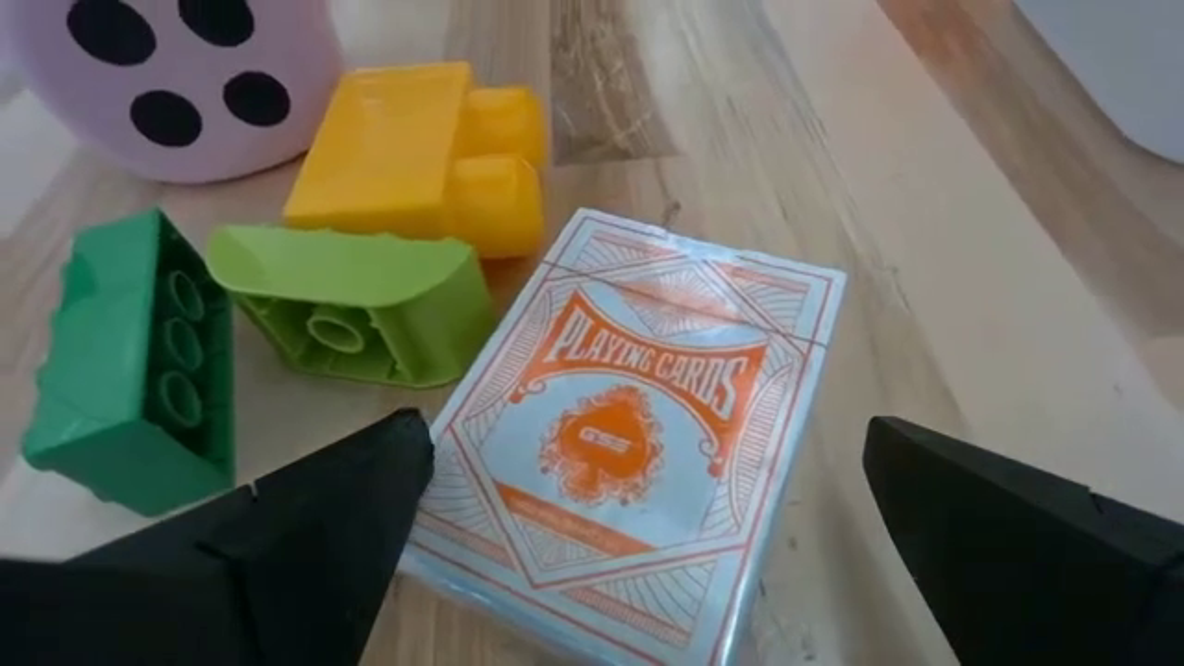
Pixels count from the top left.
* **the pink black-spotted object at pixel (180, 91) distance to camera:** 17.3 centimeters
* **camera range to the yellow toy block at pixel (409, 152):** 14.9 centimeters
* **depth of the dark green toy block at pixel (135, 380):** 11.3 centimeters
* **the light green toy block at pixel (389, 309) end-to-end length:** 5.5 centimeters
